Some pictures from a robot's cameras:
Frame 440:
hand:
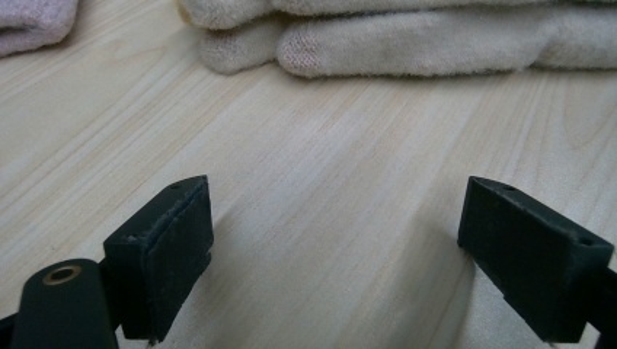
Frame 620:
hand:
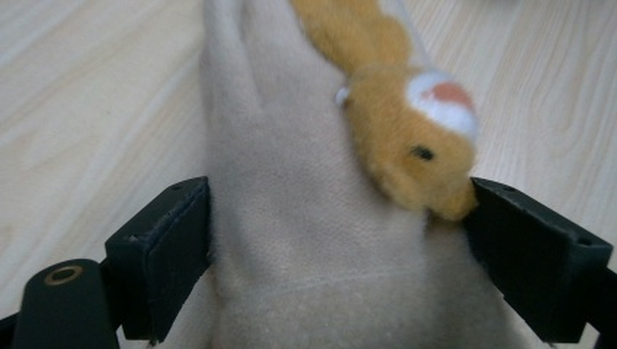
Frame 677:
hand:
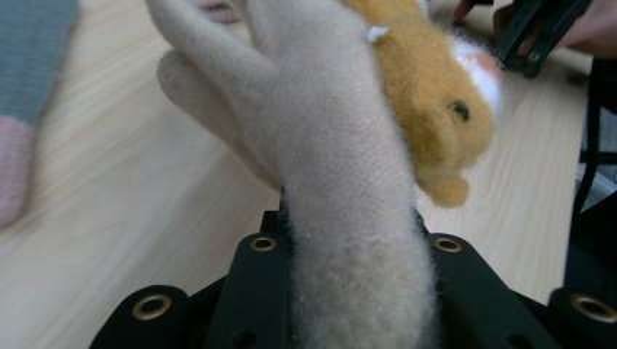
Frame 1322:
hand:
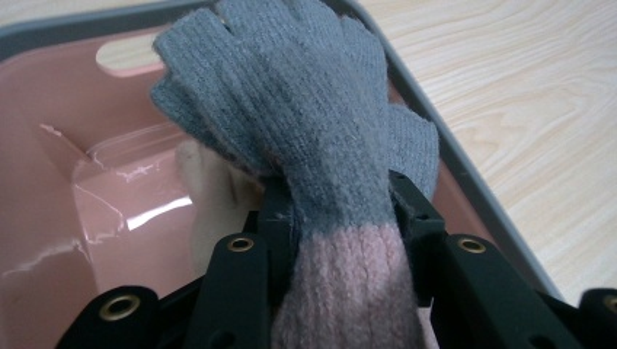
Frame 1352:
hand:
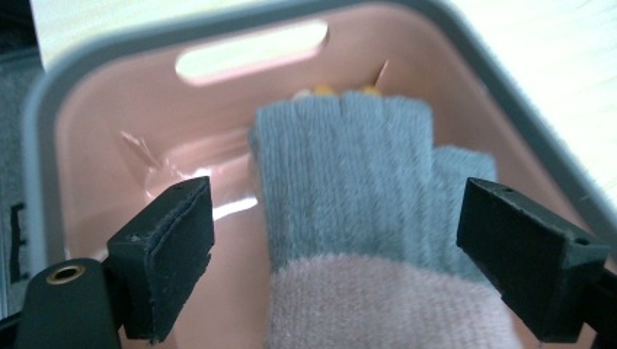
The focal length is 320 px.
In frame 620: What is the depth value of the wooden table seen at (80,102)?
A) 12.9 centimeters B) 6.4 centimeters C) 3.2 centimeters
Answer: A
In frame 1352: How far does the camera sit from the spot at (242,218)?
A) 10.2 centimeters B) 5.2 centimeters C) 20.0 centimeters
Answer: C
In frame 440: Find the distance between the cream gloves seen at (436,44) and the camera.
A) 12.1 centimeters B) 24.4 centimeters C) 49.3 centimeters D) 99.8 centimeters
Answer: A
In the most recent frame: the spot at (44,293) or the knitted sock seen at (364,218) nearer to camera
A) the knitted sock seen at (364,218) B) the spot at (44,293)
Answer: B
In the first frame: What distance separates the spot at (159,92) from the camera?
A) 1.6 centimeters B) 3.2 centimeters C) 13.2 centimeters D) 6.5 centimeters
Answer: C
